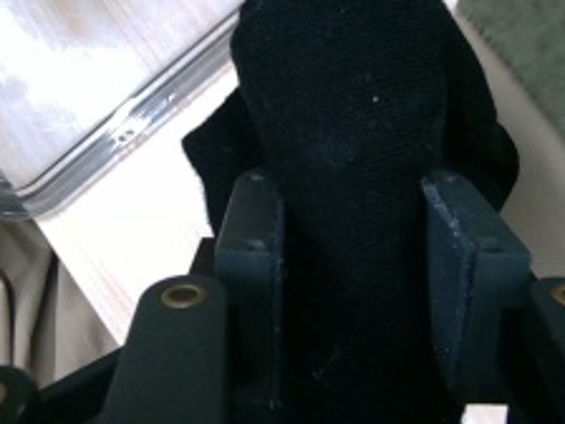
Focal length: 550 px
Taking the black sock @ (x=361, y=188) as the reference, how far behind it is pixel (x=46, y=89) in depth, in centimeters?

12.4 centimetres

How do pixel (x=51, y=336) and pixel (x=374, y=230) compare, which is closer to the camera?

Pixel (x=374, y=230)

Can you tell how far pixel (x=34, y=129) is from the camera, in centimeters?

21.6 centimetres

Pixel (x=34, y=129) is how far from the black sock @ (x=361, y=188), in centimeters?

17.0 centimetres

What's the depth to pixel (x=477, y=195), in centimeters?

9.0 centimetres

